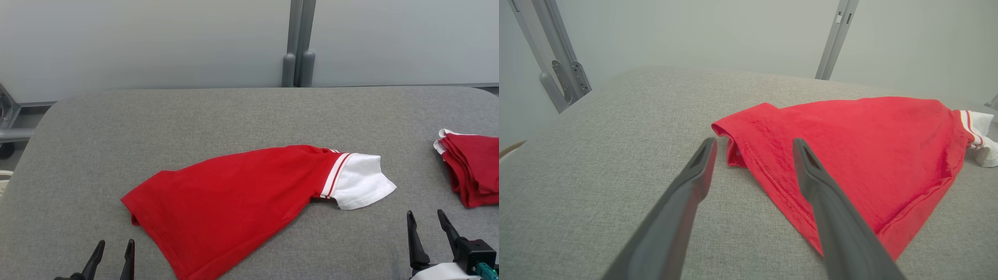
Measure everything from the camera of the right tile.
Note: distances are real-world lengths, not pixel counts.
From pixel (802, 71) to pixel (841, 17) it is 20.2 centimetres.
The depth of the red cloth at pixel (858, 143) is 23.6 centimetres.
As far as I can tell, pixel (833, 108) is 26.8 centimetres from the camera.
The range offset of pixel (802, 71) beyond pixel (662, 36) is 10.4 centimetres.
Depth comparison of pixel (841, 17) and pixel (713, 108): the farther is pixel (841, 17).
